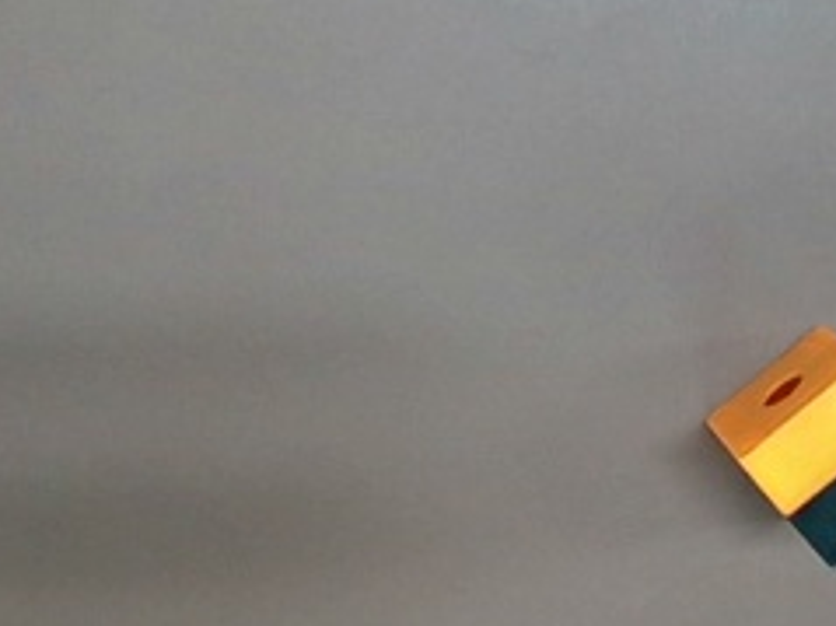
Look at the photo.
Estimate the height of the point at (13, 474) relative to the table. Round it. 0 inches
